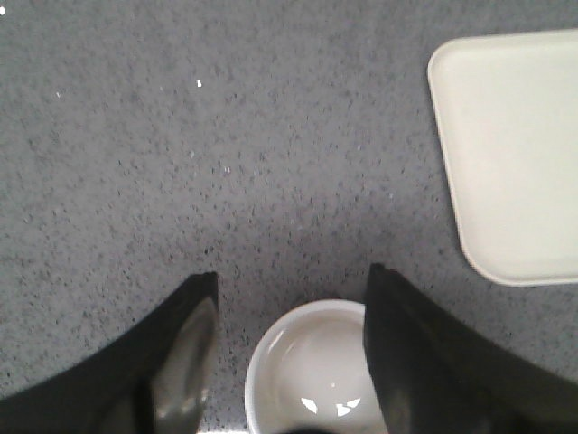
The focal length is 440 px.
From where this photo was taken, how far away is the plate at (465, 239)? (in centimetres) 33.2 centimetres
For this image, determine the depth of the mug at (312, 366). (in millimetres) 311 millimetres
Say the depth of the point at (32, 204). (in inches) 14.7 inches
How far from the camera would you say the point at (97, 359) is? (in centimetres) 7.5 centimetres
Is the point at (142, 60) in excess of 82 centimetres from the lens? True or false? false
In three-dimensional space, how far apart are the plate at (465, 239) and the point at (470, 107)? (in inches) 4.7 inches
